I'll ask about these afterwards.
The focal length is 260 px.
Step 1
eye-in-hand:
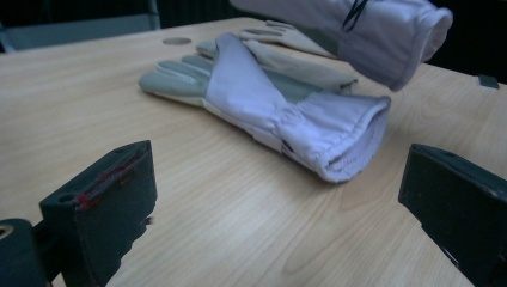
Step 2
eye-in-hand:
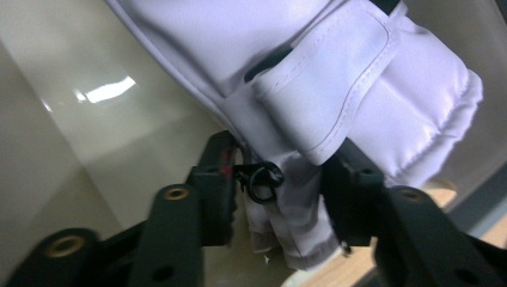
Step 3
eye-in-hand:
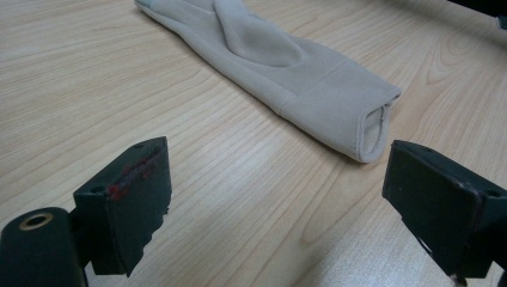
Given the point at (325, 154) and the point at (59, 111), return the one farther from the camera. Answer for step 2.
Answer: the point at (59, 111)
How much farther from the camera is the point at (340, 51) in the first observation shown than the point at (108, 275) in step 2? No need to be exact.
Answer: 0.18m
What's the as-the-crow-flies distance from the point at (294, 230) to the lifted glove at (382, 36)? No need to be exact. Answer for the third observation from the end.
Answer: 0.16m
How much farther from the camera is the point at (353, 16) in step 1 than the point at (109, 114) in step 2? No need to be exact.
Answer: 0.06m
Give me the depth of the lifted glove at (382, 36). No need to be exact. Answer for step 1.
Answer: 0.20m
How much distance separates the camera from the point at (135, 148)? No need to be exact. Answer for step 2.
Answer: 0.14m
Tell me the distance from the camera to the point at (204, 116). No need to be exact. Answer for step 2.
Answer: 0.16m
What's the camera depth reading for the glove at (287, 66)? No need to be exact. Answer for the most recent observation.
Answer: 0.21m
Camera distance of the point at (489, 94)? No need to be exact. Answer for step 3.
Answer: 0.22m
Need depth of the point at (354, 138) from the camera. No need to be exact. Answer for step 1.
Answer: 0.18m
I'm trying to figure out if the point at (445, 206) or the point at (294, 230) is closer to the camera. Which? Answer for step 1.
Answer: the point at (445, 206)
